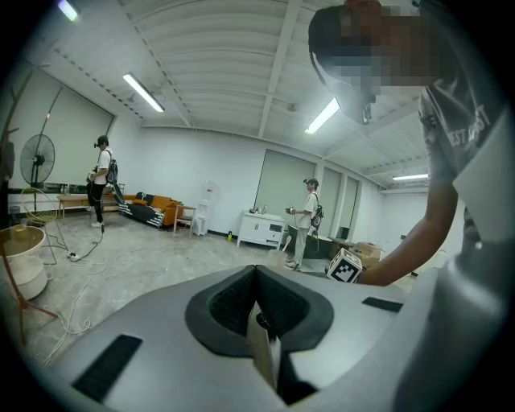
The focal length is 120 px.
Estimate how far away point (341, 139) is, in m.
2.33
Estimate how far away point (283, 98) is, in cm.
161.5
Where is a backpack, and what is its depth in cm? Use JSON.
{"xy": [319, 212], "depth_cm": 203.6}
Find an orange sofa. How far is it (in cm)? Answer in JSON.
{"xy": [154, 208], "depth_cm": 239.8}
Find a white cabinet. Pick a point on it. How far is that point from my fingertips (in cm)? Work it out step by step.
Where the fingertips would meet: at (263, 260), depth: about 11.0 cm
White cabinet: at (262, 228), depth: about 271.6 cm
Ahead = object depth - fingertip depth = 271.6 - 11.0 = 260.6 cm
Right of the fingertips: about 15.6 cm
Down from the fingertips: about 49.5 cm
Total distance = sqrt(ahead^2 + right^2 + down^2) = sqrt(260.6^2 + 15.6^2 + 49.5^2) = 265.7 cm
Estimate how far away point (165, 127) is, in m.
2.85
